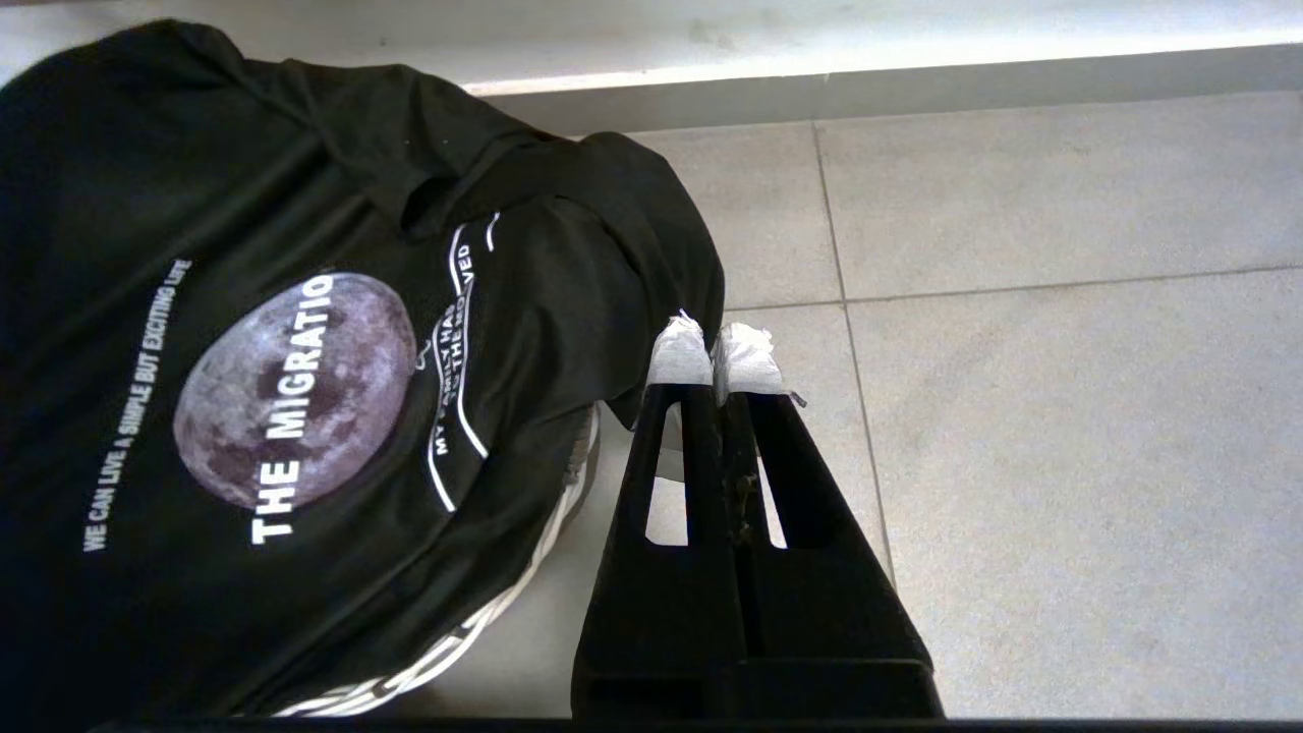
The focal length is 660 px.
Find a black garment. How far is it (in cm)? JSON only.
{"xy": [265, 212], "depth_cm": 36.6}
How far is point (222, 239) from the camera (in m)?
0.36
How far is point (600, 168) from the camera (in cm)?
27.5
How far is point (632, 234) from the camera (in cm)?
26.7
